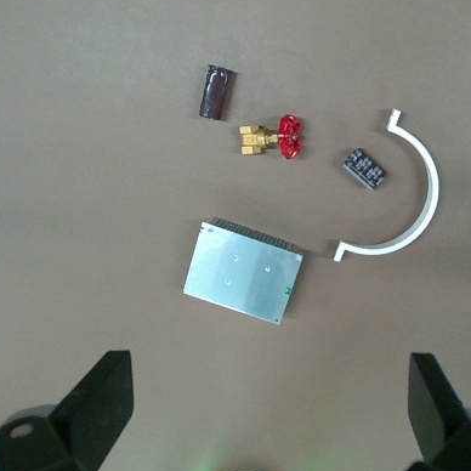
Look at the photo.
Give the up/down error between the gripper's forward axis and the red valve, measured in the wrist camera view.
Moving 105 mm up aligns it.
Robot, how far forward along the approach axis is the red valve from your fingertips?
Looks like 388 mm.
